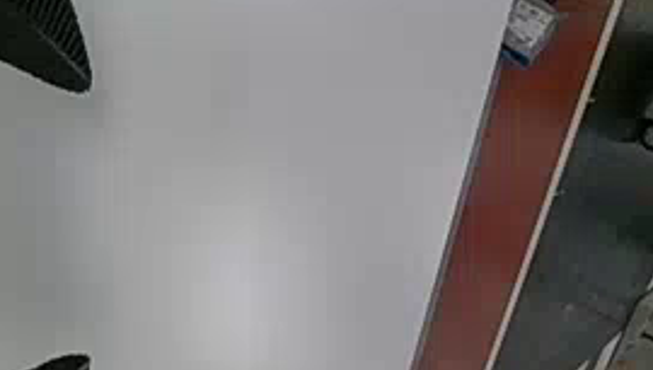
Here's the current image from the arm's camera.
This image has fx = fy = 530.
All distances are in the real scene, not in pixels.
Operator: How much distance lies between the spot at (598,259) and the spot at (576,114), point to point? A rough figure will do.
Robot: 1.8 m.
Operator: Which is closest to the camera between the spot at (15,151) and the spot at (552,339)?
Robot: The spot at (15,151).
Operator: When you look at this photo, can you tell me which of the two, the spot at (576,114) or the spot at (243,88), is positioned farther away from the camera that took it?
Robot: The spot at (576,114).
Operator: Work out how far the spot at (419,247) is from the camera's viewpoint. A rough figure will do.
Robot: 0.5 m.
